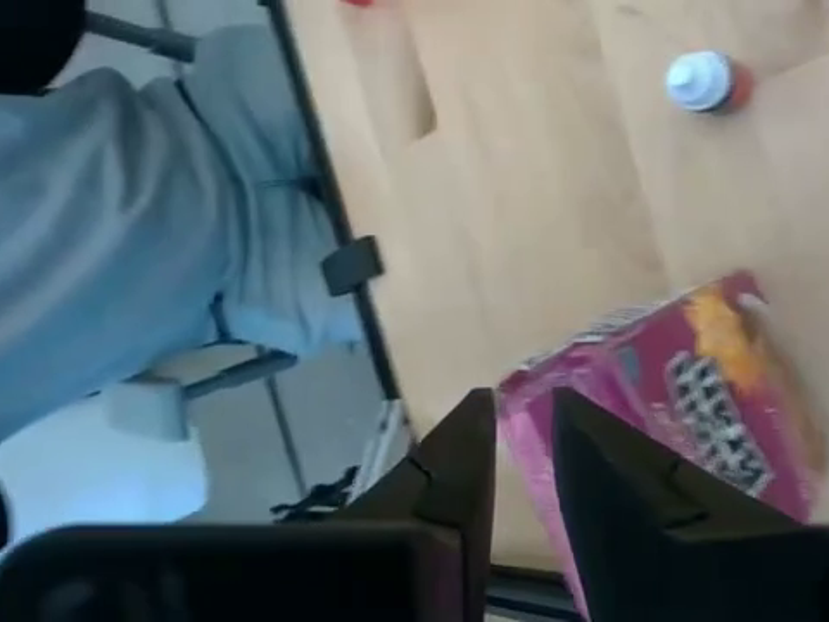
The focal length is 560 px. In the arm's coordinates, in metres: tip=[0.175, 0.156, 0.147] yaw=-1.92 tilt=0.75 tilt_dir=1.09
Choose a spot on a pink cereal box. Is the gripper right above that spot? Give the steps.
Pink cereal box: pixel (705, 415)
Spot straight below the gripper: (628, 352)
Gap right in the picture ≈ 0.014 m
Gap up in the picture ≈ -0.019 m
Picture right, in the arm's axes = (cos(yaw), sin(yaw)) = (cos(-1.92), sin(-1.92)) = (-0.342, -0.940)
Picture up, in the arm's axes = (-sin(yaw), cos(yaw)) = (0.940, -0.342)
Move = gap right × picture right + gap up × picture up = 0.014 × (-0.342, -0.940) + (-0.019) × (0.940, -0.342) = (-0.023, -0.007) m
New position = tip + move = (0.175, 0.156) + (-0.023, -0.007) = (0.152, 0.149) m
Length of the move = √((-0.023)² + (-0.007)²) = 0.024 m
Lined up (within 0.02 m)? 0.024 ≥ 0.02, so no
